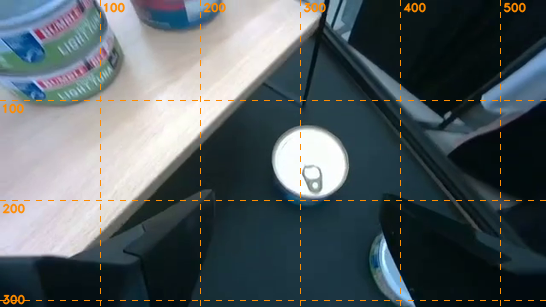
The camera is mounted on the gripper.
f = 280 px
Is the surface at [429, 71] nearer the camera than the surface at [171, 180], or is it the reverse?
the surface at [171, 180]

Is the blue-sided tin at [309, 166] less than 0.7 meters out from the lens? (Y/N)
Y

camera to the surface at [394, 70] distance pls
1.465 meters

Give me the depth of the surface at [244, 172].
0.342 meters

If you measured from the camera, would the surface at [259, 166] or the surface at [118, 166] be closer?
the surface at [118, 166]

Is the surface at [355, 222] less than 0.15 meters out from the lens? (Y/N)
N

